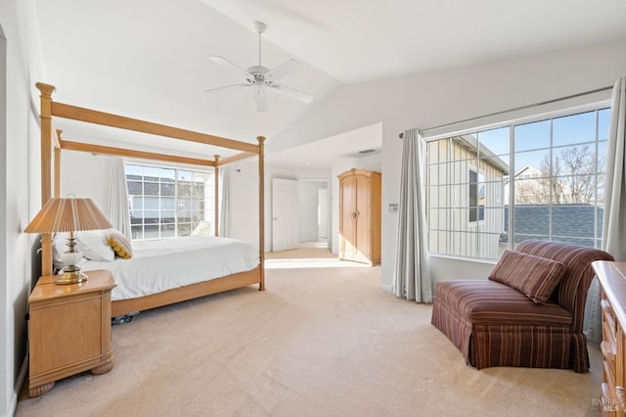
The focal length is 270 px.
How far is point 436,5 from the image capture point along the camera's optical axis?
2.10 meters

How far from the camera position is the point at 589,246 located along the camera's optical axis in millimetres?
2568

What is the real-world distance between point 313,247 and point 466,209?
4740mm

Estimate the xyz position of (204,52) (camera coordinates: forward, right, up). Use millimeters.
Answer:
(3234, -1294, 1868)

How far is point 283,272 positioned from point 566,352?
3.65 metres

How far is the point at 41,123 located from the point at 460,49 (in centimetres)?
368

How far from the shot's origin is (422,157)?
135 inches

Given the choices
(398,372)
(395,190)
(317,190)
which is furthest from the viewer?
(317,190)

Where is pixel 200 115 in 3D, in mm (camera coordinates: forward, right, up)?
(4344, -1817, 1502)

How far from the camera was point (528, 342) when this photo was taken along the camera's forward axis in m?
1.92

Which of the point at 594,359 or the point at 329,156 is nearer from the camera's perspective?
the point at 594,359

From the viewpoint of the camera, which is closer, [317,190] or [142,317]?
[142,317]

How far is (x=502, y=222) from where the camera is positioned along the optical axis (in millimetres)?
3094

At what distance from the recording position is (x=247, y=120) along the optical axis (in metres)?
4.79

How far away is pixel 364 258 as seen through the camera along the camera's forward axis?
550 centimetres

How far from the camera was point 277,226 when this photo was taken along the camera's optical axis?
22.9ft

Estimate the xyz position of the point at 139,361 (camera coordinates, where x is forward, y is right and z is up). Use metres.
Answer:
(2.00, -1.29, -1.14)

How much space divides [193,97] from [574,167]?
4.62 m

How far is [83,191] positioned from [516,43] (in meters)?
5.97

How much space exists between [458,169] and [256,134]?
3.63m

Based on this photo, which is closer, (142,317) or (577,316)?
(577,316)

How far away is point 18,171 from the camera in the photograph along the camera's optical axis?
5.19 ft

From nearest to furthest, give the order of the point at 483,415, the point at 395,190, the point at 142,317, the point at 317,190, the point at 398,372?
1. the point at 483,415
2. the point at 398,372
3. the point at 142,317
4. the point at 395,190
5. the point at 317,190
